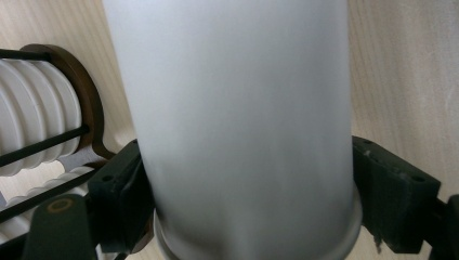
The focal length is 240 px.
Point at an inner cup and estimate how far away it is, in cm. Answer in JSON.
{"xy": [238, 124], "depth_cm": 4.7}
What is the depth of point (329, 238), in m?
0.056
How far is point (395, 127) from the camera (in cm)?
12.1
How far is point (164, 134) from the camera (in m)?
0.052
